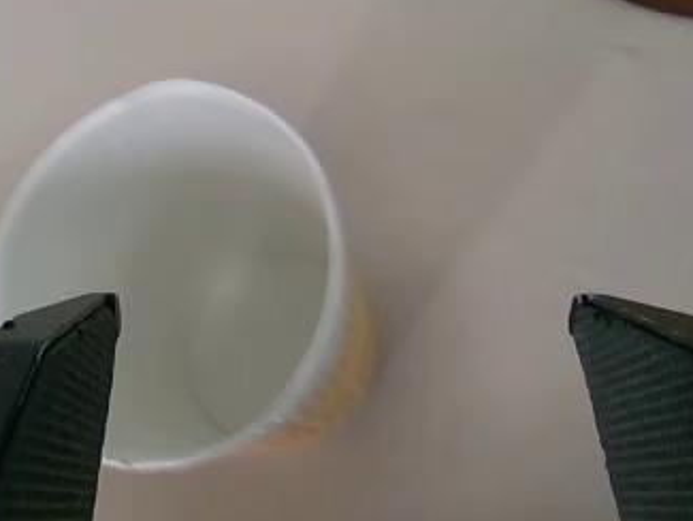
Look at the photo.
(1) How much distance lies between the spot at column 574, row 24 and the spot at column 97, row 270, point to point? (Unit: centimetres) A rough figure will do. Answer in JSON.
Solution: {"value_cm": 14}
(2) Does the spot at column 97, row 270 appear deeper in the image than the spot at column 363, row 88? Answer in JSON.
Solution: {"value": false}
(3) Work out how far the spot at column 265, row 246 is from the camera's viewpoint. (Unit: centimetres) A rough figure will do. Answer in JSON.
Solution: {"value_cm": 22}
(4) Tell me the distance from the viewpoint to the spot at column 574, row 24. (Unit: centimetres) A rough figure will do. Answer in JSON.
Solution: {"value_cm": 23}
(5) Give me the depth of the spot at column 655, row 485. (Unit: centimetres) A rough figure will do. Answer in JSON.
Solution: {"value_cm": 9}
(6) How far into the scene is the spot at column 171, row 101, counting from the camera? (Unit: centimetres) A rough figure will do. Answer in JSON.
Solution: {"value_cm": 16}
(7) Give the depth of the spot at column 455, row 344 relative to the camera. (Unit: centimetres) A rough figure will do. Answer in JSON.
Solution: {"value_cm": 21}
